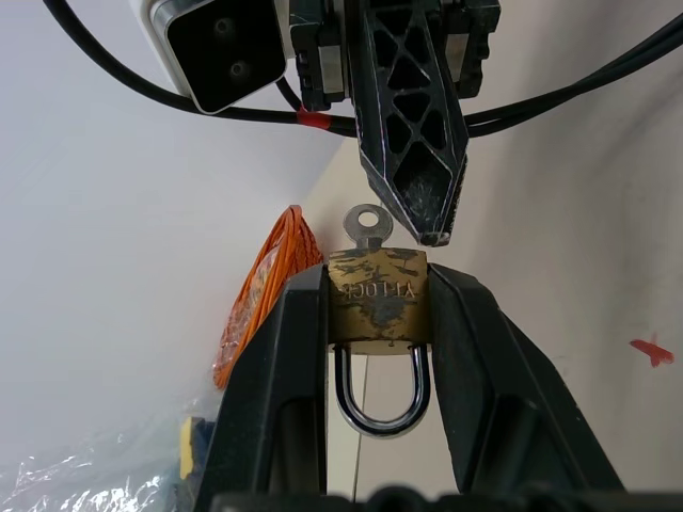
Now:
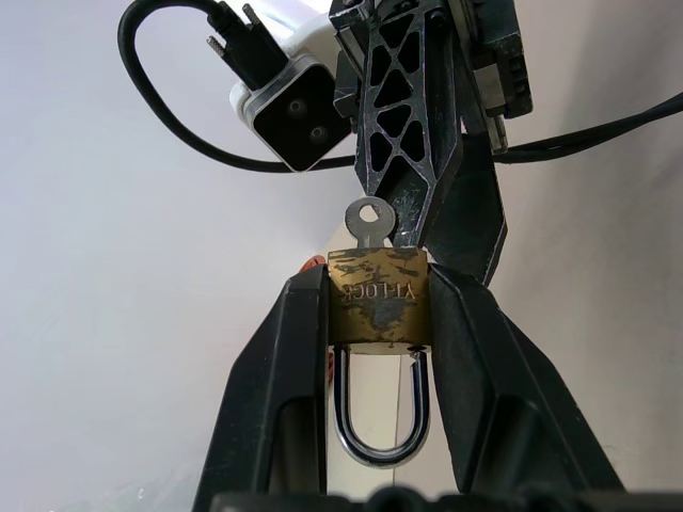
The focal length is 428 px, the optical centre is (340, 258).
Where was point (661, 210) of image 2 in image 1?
[632, 133]
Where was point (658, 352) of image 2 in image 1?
[620, 272]
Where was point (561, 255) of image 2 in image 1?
[533, 187]
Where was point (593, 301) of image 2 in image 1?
[561, 228]
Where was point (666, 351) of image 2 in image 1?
[627, 270]
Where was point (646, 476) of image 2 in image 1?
[599, 388]
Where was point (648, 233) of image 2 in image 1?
[618, 157]
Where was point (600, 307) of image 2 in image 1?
[567, 234]
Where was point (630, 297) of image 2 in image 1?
[596, 221]
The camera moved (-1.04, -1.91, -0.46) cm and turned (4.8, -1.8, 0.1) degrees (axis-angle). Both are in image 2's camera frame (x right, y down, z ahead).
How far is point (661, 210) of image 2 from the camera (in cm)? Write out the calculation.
In image 1: (632, 133)
Lens distortion: small
Corrected for the turn = (632, 133) rotated by (-4.8, 1.8, -0.1) degrees = (646, 168)
Parallax in y = 168 - 210 = -42 px
Pixels from centre = 168 - 258 = -90 px
Depth = (focal length * move down - pixels from centre * move ahead) / parallax = (428 * (-1.91) - (-90) * (-0.46)) / (-42) = (-817.48 - 41.4) / (-42) = -858.88 / (-42) = 20.4 cm
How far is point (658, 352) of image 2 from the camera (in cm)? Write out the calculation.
In image 1: (620, 272)
Lens distortion: small
Corrected for the turn = (620, 272) rotated by (-4.8, 1.8, -0.1) degrees = (642, 308)
Parallax in y = 308 - 352 = -44 px
Pixels from centre = 308 - 258 = 50 px
Depth = (focal length * move down - pixels from centre * move ahead) / parallax = (428 * (-1.91) - 50 * (-0.46)) / (-44) = (-817.48 - (-23)) / (-44) = -794.48 / (-44) = 18.1 cm
